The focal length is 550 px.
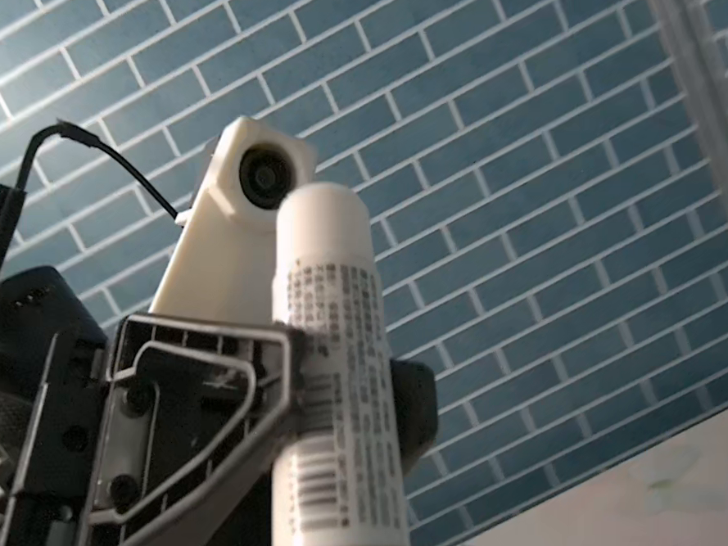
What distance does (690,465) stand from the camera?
62.8 centimetres

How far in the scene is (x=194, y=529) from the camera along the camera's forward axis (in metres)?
0.120

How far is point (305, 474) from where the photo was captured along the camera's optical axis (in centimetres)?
10.1

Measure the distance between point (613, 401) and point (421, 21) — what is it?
1.664 feet

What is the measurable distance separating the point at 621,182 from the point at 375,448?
67.6 centimetres

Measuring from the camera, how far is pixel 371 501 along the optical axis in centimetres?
9.9

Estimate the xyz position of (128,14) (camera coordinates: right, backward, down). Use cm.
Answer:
(-26.9, -61.9, -27.6)

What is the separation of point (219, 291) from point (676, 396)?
0.721 metres

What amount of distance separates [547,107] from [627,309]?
0.259 m

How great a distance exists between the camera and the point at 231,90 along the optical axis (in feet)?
2.100

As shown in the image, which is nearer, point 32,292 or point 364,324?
point 364,324

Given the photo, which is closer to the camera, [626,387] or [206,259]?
[206,259]

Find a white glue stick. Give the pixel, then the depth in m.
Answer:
[341,430], 0.104 m

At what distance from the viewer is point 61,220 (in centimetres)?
65.3

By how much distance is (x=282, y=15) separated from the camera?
0.631 metres

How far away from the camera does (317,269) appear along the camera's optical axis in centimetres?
12.1

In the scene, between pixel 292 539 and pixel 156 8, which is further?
pixel 156 8

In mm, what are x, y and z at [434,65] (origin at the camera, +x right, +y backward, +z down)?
(83, -652, -229)
